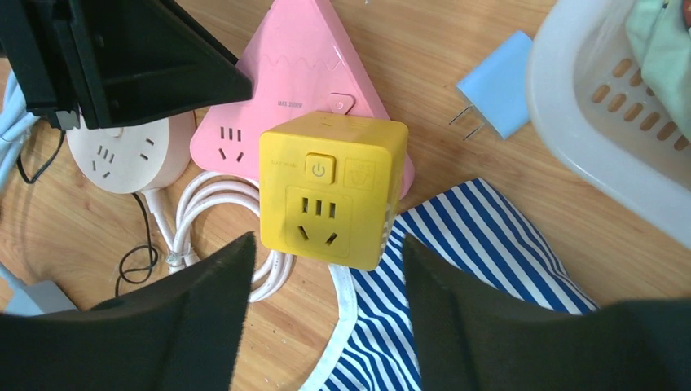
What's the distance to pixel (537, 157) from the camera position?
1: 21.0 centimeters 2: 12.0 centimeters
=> 1
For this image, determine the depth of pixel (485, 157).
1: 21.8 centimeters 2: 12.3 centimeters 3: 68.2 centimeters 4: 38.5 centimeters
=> 1
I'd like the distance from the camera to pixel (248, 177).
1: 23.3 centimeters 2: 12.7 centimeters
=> 1
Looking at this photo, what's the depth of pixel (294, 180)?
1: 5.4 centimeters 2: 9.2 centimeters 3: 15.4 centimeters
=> 3
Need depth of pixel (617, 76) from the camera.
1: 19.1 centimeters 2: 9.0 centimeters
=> 1
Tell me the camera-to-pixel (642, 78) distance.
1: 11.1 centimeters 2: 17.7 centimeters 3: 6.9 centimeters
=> 2
